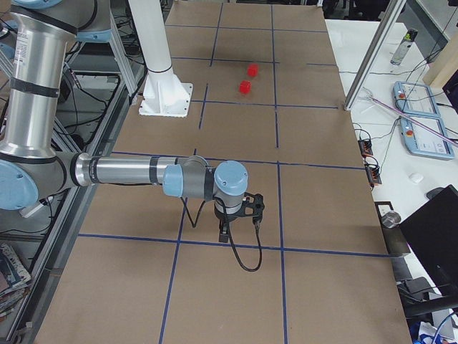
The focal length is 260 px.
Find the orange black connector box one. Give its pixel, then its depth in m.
(365, 145), 1.385 m
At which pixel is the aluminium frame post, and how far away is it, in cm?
(393, 11), 102.0 cm
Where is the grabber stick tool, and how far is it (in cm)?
(446, 136), 142.6 cm
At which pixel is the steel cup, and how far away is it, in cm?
(391, 219), 108.9 cm
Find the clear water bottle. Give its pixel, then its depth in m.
(403, 49), 1.782 m
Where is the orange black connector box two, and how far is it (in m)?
(372, 170), 1.298 m
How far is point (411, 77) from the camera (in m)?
1.78
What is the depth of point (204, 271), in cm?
96.2
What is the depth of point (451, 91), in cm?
183.1
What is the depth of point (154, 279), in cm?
94.8
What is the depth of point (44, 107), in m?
0.58
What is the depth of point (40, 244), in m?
1.76
